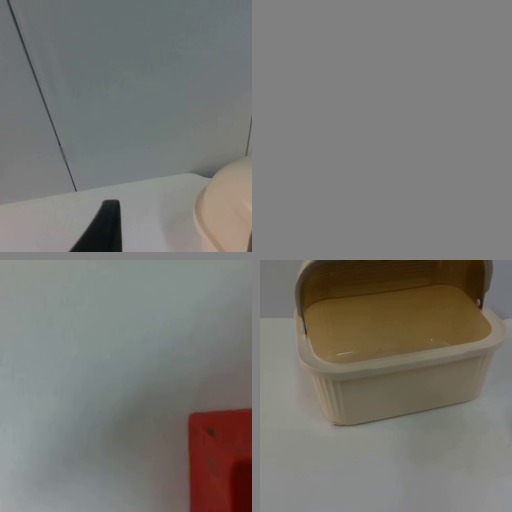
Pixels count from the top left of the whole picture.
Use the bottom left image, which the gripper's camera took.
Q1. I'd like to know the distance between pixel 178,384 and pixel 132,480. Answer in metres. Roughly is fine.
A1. about 0.03 m

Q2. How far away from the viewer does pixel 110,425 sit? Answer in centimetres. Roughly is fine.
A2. about 14 cm

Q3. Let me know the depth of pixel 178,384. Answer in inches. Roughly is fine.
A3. about 6 in

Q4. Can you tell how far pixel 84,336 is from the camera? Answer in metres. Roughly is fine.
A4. about 0.14 m

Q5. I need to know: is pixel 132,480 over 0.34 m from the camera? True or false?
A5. false

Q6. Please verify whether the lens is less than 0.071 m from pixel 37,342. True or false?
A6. false

